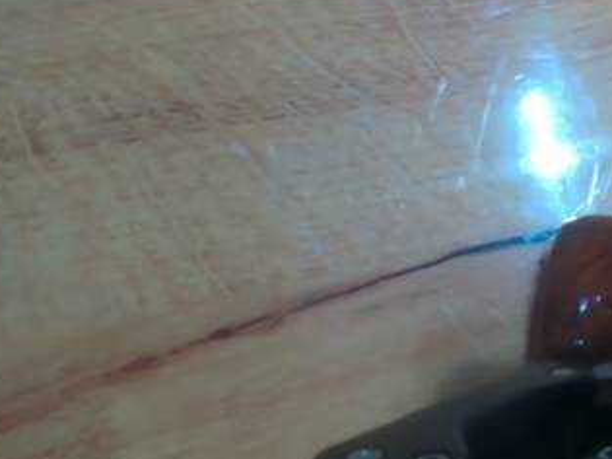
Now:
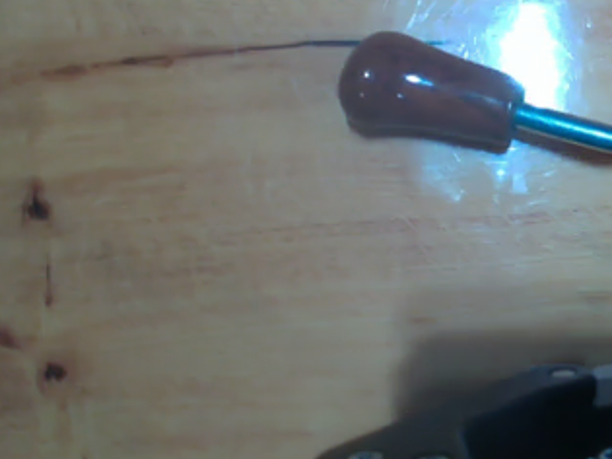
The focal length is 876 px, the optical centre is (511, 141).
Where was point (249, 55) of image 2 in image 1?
[382, 288]
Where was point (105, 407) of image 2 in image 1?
out of view
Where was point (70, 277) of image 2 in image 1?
out of view
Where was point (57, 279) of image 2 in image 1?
out of view
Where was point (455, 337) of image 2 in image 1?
out of view
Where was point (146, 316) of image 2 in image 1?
out of view
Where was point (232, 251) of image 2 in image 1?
out of view
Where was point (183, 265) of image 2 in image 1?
out of view
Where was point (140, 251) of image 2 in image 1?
out of view
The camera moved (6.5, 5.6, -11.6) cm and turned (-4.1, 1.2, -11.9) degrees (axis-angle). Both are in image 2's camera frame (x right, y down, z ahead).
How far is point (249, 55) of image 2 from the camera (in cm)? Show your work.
Same point in image 1: (382, 288)
Lens distortion: small
Without the rotation = (382, 288) rotated by (4.1, -1.2, 11.9) degrees = (343, 194)
Disparity in y = 194 - 55 = 139 px
Pixels from centre = 194 - 141 = 53 px
Depth = (focal length · move down - pixels from centre · move ahead) / disparity = (876 · 5.6 - 53 · (-11.6)) / 139 = (4905.6 - (-614.8)) / 139 = 5520.4 / 139 = 39.7 cm
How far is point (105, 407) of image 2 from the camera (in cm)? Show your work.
Same point in image 1: out of view, so can't triangulate
Depth ≈ 39.1 cm
